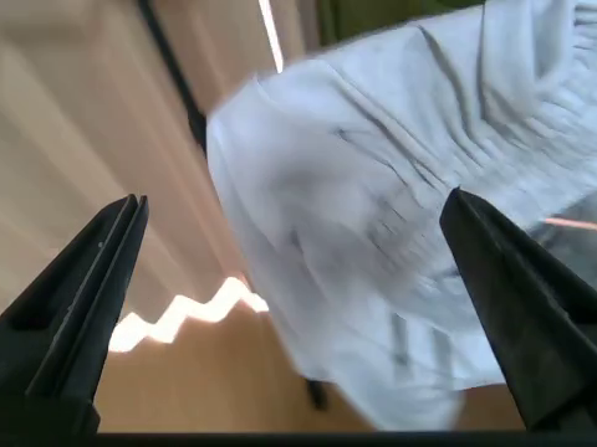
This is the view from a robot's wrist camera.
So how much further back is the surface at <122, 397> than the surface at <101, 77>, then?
About 47.5 cm
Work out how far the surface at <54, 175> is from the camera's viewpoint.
About 75.6 cm
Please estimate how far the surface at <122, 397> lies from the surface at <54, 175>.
About 73.5 cm
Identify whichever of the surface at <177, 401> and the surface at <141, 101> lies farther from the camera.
The surface at <177, 401>
